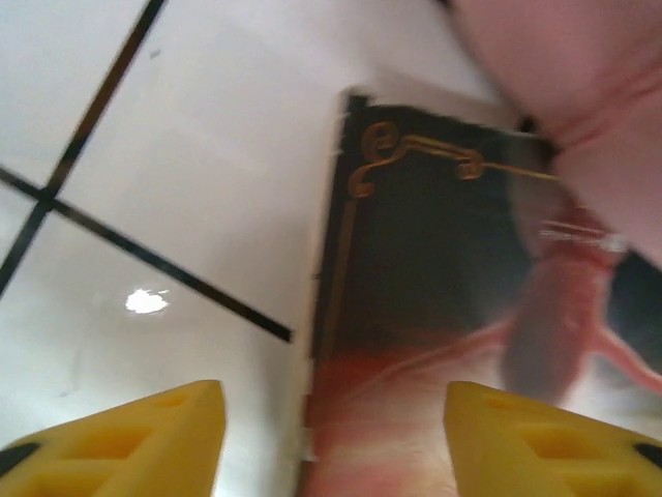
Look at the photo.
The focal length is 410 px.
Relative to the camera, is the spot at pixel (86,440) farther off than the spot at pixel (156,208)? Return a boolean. false
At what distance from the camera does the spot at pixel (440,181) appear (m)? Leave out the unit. 0.104
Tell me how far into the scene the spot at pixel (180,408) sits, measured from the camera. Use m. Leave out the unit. 0.077
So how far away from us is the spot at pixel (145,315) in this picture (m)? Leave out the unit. 0.108
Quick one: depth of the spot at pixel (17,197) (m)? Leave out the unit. 0.103
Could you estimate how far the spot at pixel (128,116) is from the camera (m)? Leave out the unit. 0.103
